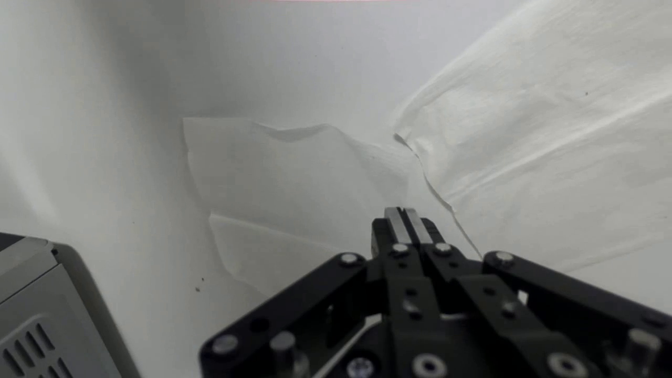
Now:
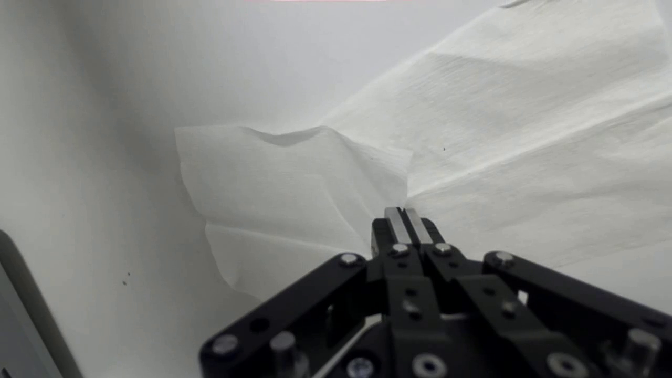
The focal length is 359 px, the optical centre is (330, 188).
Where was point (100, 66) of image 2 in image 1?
[177, 53]
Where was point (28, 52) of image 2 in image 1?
[100, 49]
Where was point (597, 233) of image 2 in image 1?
out of view
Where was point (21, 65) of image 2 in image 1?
[93, 64]
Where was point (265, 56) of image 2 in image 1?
[368, 14]
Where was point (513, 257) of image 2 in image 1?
on the gripper
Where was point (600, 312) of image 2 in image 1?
on the gripper
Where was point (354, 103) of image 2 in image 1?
[473, 54]
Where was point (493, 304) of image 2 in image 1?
on the gripper
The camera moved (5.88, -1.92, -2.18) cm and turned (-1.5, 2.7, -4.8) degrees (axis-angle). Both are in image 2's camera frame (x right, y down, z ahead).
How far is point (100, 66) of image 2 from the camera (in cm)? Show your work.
Match in image 1: (177, 53)
Lens distortion: small
Corrected for the turn = (177, 53) rotated by (1.5, -2.7, 4.8) degrees = (168, 26)
Shift in x = 168 - 100 = 68 px
Pixels from centre = 168 - 330 = -162 px
Depth = (focal length * move right - pixels from centre * move ahead) / shift = (359 * 5.88 - (-162) * (-2.18)) / 68 = (2110.92 - 353.16) / 68 = 1757.76 / 68 = 25.8 cm
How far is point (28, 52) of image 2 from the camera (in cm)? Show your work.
Match in image 1: (100, 49)
Lens distortion: small
Corrected for the turn = (100, 49) rotated by (1.5, -2.7, 4.8) degrees = (86, 13)
Shift in x = 86 - 28 = 58 px
Pixels from centre = 86 - 330 = -244 px
Depth = (focal length * move right - pixels from centre * move ahead) / shift = (359 * 5.88 - (-244) * (-2.18)) / 58 = (2110.92 - 531.92) / 58 = 1579 / 58 = 27.2 cm
